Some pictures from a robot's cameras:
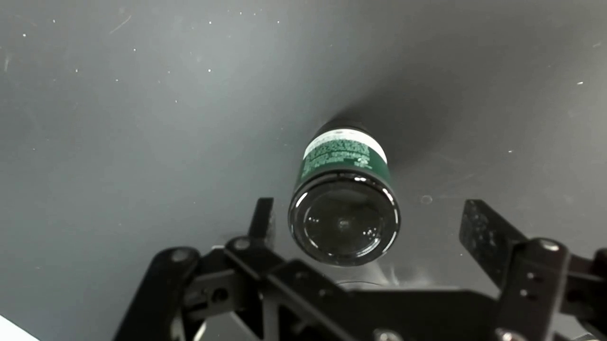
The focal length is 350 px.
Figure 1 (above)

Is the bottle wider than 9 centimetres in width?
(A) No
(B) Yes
A
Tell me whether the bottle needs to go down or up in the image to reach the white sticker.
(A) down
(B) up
B
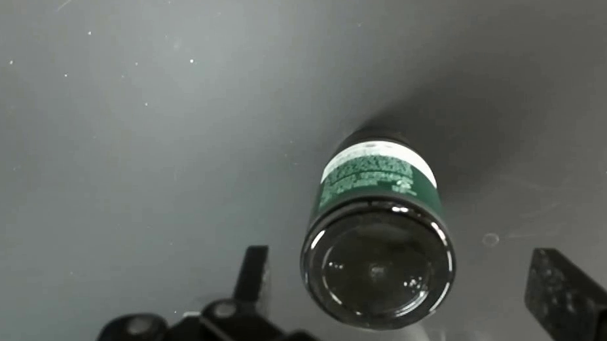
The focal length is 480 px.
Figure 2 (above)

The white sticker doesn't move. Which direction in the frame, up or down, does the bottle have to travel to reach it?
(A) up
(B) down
A
